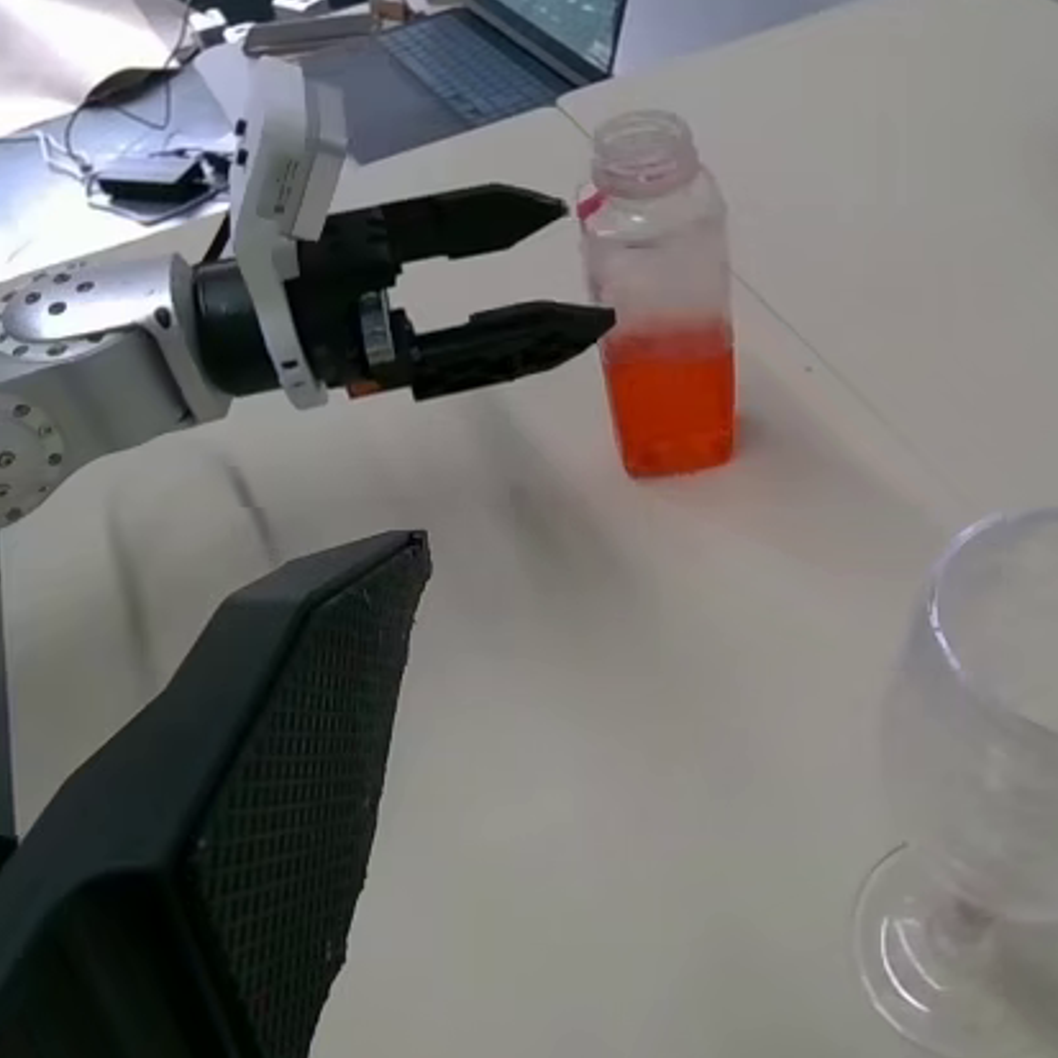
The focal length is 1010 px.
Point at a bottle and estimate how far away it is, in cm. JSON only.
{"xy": [654, 208], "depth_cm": 36.1}
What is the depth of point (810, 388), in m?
0.488
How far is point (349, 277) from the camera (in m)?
0.340
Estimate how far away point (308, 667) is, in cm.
7.2
